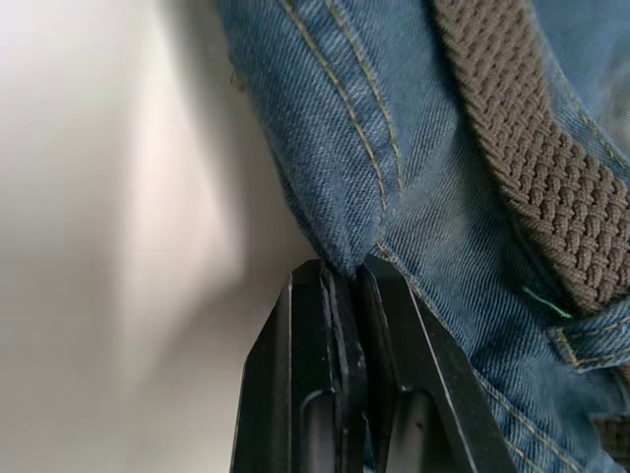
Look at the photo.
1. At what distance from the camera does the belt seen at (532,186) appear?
10.1 cm.
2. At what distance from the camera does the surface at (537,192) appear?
10.0 cm.
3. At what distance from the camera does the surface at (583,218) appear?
9.7 cm.
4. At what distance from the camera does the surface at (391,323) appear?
6.6 cm.
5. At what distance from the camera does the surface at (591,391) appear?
10.9 cm.
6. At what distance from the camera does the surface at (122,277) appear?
8.4 cm.
